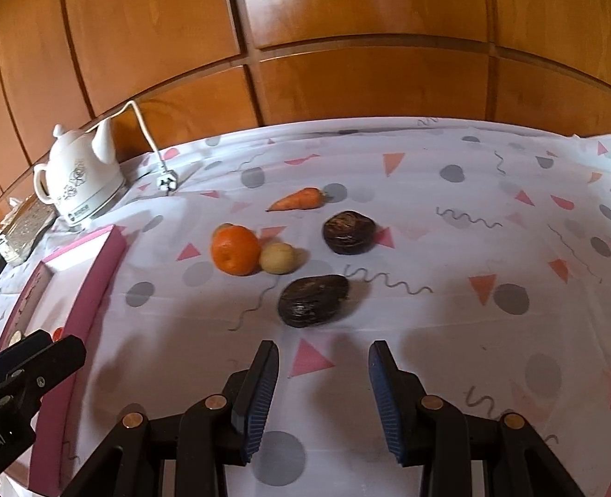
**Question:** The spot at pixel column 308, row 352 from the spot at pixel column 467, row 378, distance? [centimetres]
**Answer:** 9.9 centimetres

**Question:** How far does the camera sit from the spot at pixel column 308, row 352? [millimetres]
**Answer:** 167 millimetres

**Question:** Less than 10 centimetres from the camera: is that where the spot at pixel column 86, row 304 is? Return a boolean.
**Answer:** false

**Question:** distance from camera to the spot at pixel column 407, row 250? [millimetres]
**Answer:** 222 millimetres

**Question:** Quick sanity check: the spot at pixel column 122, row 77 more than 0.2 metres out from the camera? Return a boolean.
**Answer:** true

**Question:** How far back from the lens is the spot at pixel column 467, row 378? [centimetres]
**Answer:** 13.2 centimetres

